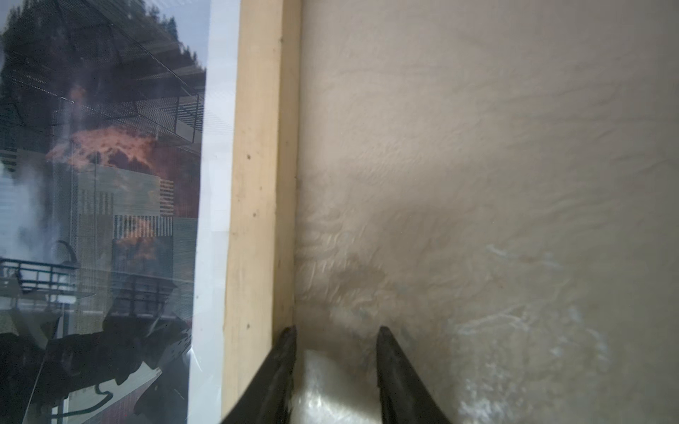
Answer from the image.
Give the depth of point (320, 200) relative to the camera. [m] Close to 0.108 meters.
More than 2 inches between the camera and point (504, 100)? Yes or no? yes
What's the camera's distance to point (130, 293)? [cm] Depth: 12.7 centimeters.
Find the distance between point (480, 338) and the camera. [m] Maybe 0.091 meters.
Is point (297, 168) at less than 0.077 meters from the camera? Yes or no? no
